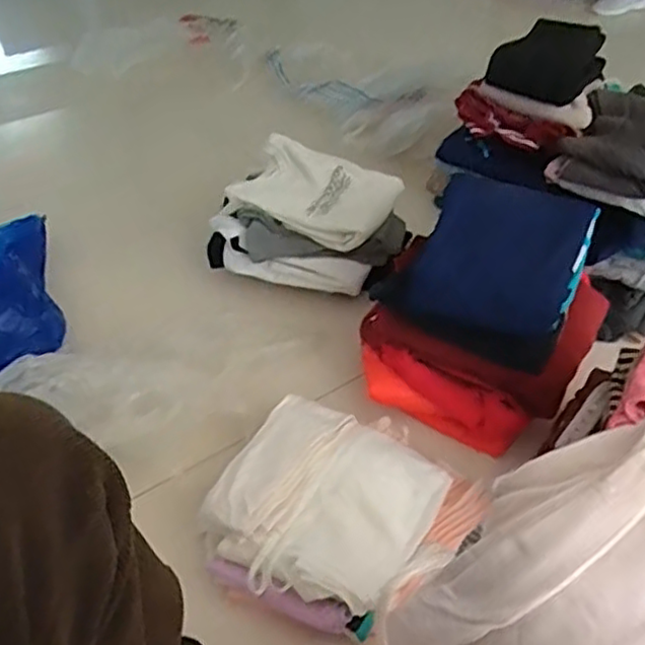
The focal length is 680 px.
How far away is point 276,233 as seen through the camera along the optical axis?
1.10 m

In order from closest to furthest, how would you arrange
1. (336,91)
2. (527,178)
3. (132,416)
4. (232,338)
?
(132,416)
(232,338)
(527,178)
(336,91)

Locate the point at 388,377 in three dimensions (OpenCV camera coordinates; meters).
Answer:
(0.092, 0.076, 0.947)

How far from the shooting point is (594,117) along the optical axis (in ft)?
3.61

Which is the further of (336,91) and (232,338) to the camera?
(336,91)

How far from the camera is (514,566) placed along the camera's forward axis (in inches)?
8.90

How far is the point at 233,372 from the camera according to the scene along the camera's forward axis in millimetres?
984

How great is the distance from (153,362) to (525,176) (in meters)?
0.69

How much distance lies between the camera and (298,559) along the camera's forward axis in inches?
29.19

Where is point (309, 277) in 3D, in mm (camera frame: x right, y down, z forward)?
(-20, -74, 1111)

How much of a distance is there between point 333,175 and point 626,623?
3.294ft

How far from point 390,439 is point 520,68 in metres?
0.66

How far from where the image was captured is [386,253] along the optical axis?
1.12m

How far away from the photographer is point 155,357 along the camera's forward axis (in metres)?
0.94

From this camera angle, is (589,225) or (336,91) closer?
(589,225)

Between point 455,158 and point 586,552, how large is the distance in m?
1.04

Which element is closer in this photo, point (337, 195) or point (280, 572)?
point (280, 572)

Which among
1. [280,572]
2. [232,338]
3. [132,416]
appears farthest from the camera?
[232,338]

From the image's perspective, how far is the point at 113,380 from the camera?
0.89m

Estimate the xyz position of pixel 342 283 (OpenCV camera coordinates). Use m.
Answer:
(0.032, -0.063, 1.096)

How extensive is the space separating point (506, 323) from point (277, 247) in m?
0.42

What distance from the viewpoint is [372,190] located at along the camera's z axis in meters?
1.13

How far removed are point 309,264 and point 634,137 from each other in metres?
0.55
